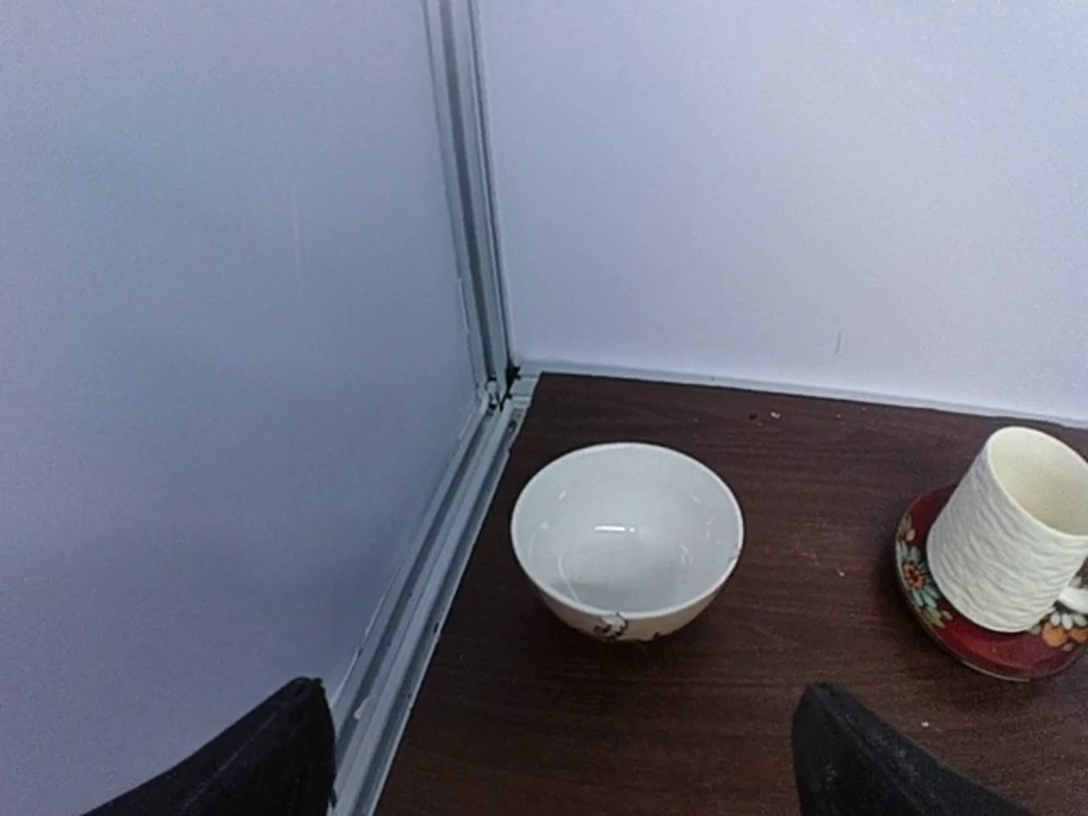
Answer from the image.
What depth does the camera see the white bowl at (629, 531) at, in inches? 12.8in.
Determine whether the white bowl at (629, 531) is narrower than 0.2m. Yes.
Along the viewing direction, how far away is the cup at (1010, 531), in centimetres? 23.3cm.
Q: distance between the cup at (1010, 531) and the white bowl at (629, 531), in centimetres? 21.7cm.
